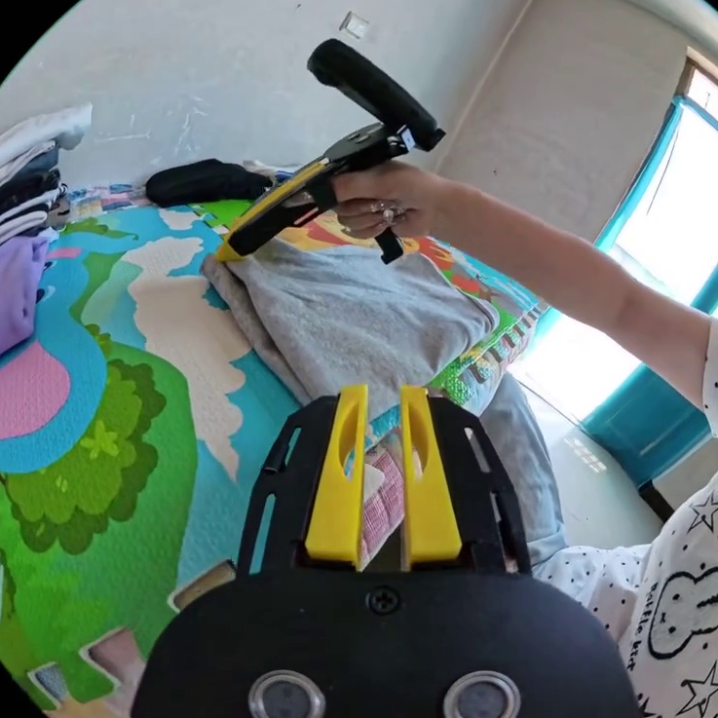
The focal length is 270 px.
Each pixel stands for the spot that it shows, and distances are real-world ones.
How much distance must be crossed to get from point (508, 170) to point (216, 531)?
2.011 metres

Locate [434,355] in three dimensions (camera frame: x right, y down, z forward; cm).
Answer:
(8.0, -0.5, 28.8)

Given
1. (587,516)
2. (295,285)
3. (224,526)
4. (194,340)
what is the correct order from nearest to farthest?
(224,526)
(194,340)
(295,285)
(587,516)

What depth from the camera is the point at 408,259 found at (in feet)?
1.465

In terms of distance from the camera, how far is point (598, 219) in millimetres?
1090

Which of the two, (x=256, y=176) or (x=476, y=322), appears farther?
(x=256, y=176)

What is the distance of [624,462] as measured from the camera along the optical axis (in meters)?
1.453

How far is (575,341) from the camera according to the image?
1573 mm

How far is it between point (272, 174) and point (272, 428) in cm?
83.7

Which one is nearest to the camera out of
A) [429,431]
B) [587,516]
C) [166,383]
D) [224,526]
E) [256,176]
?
[429,431]

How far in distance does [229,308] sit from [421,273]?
0.296 meters

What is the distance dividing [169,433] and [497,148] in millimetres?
2035

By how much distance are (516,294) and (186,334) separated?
0.756 metres

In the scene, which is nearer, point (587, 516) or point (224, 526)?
point (224, 526)

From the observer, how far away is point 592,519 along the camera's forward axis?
3.261ft

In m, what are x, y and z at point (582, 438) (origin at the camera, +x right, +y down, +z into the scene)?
(1.630, 0.561, 1.524)

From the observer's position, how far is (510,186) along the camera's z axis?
136.1 cm

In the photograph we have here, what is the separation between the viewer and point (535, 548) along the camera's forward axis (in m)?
0.318

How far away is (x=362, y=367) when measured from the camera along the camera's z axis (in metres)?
0.243

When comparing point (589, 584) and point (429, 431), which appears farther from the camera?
point (589, 584)

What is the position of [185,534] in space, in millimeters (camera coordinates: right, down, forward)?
(-105, 97, 122)

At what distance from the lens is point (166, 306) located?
0.251m

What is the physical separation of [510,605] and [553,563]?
17.48 inches
